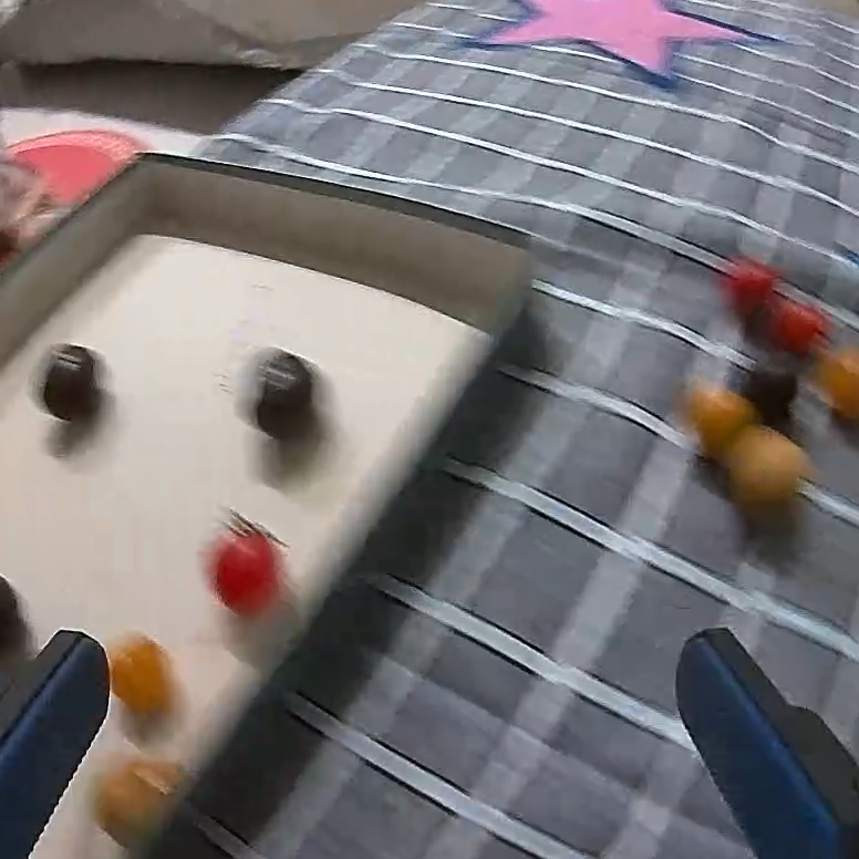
**Which way would a fan aimed from the orange at pixel (847, 374) at the red cherry tomato at pixel (244, 559) push the air, right or left as seen by the camera?**
left

**When pixel columns are numbered from the left, which object has the smaller column index, the red cherry tomato at pixel (244, 559) or the orange at pixel (847, 374)?**
the red cherry tomato

**If y grows downward from the top of the photo, does the orange at pixel (847, 374) have a bigger y than the red cherry tomato at pixel (244, 559)?**
no

